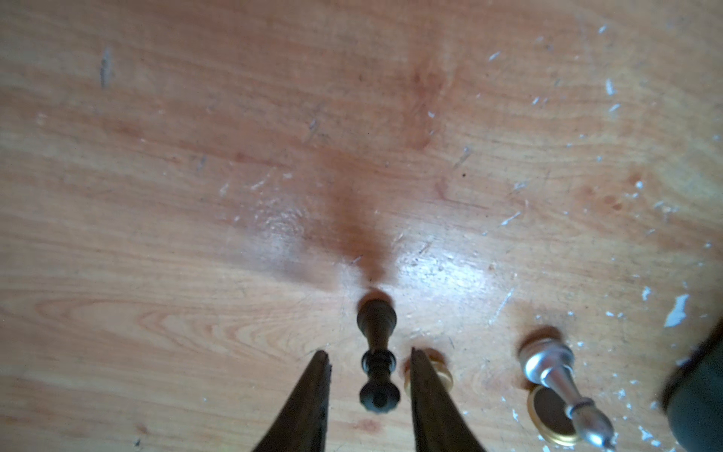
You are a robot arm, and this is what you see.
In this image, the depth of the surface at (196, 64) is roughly 3.2 in.
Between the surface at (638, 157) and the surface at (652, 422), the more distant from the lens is the surface at (652, 422).
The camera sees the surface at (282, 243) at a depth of 4.2 in.
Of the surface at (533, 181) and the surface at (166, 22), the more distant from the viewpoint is the surface at (533, 181).
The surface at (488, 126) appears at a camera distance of 3.6 in.
